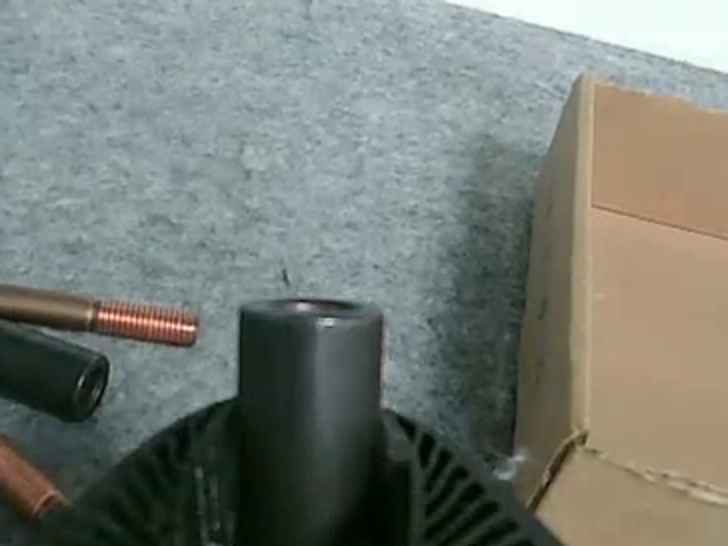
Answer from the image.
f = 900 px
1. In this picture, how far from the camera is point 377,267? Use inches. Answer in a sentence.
From where the picture was taken, point 377,267 is about 11.4 inches away.
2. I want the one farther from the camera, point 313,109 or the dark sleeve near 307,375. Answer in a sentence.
Between the dark sleeve near 307,375 and point 313,109, the one that lies farther from the camera is point 313,109.
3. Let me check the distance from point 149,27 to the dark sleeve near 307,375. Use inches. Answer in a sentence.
The real-world distance between point 149,27 and the dark sleeve near 307,375 is approximately 11.5 inches.
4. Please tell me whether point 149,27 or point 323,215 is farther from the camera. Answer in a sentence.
From the camera's viewpoint, the farther of point 149,27 and point 323,215 is point 149,27.
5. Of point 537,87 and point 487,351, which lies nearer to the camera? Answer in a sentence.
Looking at point 537,87 and point 487,351, what sits nearer the lens is point 487,351.
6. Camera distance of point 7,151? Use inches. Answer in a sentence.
Along the camera's viewing axis, point 7,151 is 11.8 inches out.
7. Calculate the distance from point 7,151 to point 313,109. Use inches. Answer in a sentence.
In the real scene, point 7,151 and point 313,109 are separated by 4.4 inches, point to point.
